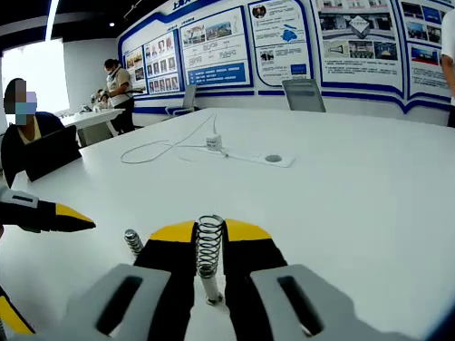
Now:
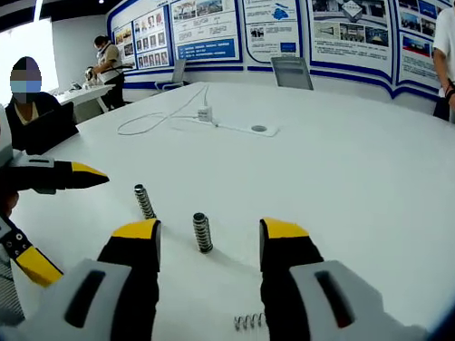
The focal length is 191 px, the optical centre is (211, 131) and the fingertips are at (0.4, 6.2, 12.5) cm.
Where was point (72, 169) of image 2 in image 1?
[55, 211]
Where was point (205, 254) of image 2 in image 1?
[214, 306]
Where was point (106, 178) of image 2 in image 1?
[92, 223]
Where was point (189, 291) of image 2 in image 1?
out of view
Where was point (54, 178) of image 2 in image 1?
[38, 219]
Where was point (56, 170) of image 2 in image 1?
[39, 212]
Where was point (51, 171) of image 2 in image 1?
[34, 212]
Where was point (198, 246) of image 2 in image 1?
[205, 295]
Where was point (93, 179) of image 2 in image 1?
[79, 224]
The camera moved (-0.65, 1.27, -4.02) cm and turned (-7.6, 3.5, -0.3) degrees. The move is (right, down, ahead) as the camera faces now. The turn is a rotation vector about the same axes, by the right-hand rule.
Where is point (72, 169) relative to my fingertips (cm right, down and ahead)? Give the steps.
Same point in image 1: (55, 211)
Lens distortion: too large to triangulate
Depth by eye: about 16.6 cm
Right of the camera: about -15.3 cm
Down from the camera: about 4.2 cm
From the fingertips = (right, down, depth) - fingertips = (-15.3, 4.2, 16.6) - (0.4, 6.2, 12.5) = (-15.7, -2.0, 4.1) cm
If I closed now, would that point be between the fingertips? no
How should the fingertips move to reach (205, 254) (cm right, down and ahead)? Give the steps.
Same point in image 1: (214, 306)
Lens distortion: too large to triangulate
Depth by eye: about 17.9 cm
Right of the camera: about -0.6 cm
Down from the camera: about 13.6 cm
From the fingertips = (right, down, depth) - fingertips = (-0.6, 13.6, 17.9) - (0.4, 6.2, 12.5) = (-1.0, 7.4, 5.4) cm
If I closed now, would that point be between the fingertips? no
